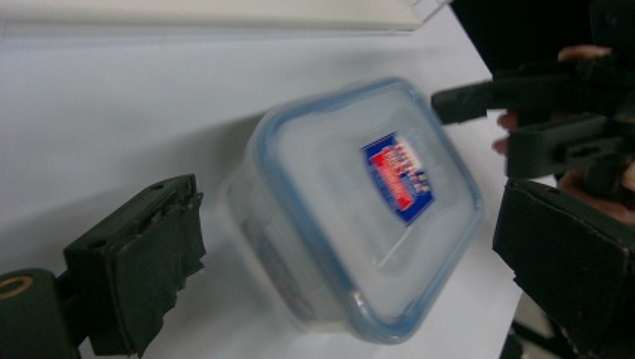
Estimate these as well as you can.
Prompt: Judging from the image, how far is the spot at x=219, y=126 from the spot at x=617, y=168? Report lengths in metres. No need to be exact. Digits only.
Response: 0.23

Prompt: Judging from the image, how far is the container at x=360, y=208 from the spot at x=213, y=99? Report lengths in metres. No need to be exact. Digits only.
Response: 0.09

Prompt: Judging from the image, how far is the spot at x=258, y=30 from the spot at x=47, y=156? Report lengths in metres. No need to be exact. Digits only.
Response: 0.13

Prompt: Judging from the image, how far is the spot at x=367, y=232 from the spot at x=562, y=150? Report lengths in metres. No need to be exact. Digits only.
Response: 0.10

